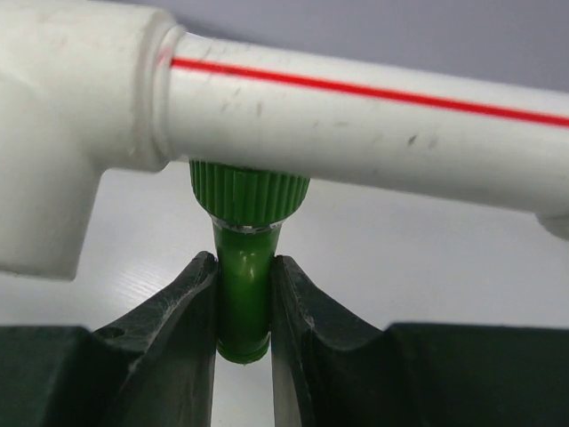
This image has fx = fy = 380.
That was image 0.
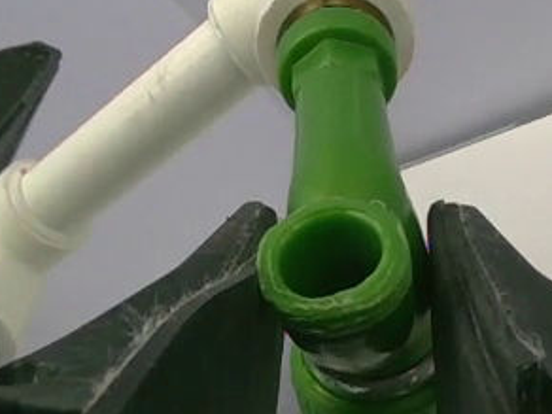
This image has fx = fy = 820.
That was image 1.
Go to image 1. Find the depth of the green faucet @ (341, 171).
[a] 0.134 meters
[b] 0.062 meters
[a] 0.134 meters
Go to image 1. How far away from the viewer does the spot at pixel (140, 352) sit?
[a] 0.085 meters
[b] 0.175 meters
[a] 0.085 meters
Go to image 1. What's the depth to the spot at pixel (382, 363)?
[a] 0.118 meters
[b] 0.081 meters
[a] 0.118 meters
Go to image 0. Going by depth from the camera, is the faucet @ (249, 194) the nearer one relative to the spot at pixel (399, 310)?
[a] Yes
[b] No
[a] Yes
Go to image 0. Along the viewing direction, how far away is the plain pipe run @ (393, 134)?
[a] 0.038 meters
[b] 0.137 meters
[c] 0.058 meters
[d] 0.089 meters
[d] 0.089 meters
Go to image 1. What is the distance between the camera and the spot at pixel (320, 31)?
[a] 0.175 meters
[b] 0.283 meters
[a] 0.175 meters
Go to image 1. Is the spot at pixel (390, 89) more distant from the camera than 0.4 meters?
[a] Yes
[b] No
[b] No
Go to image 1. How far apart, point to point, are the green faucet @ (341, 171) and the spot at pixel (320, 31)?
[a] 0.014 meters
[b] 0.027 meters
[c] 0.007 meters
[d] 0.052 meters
[d] 0.052 meters
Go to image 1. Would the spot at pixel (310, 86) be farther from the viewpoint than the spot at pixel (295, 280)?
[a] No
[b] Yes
[b] Yes
